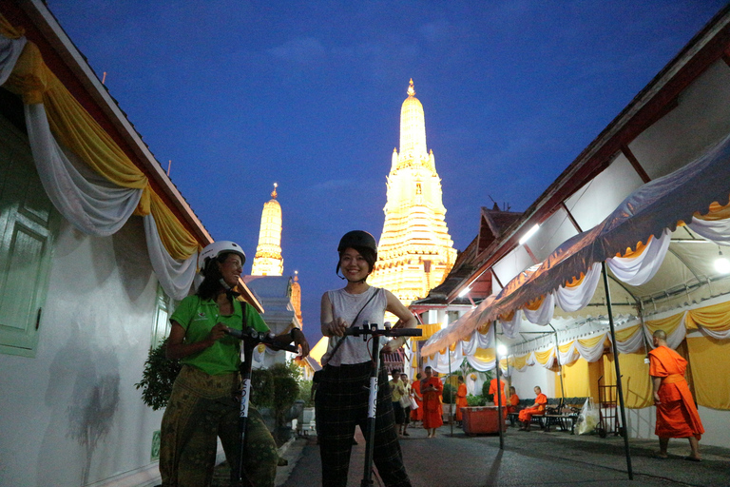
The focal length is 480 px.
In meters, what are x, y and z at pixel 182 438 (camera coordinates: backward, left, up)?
(-2.72, 1.04, -1.11)

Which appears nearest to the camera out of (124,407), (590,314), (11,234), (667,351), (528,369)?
(11,234)

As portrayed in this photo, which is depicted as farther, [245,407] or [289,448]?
[289,448]

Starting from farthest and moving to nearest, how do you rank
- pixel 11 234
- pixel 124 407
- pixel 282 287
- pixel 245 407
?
pixel 282 287, pixel 124 407, pixel 11 234, pixel 245 407

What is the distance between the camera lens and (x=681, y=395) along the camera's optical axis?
7.69 metres

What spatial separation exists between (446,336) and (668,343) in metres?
5.25

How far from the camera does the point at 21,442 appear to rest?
11.8ft

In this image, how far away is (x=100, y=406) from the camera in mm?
4875

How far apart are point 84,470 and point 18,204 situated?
2.54 metres

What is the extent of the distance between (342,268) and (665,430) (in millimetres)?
7465

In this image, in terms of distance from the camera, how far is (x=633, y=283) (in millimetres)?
6734

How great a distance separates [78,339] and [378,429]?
127 inches

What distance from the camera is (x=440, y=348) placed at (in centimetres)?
1388

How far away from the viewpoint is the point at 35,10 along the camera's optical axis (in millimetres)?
3203

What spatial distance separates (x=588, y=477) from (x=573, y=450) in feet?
13.2

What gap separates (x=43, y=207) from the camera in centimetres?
407

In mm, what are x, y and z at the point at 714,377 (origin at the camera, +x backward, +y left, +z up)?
(-9586, -7025, -2686)

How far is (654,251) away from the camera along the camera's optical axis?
6039mm

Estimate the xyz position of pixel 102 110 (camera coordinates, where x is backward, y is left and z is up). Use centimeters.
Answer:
(-441, 243, 123)

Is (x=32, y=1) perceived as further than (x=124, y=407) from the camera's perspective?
No

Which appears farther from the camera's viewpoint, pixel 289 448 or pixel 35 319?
pixel 289 448

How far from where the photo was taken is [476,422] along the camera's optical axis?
46.3 ft

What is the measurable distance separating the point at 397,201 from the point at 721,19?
59418 millimetres
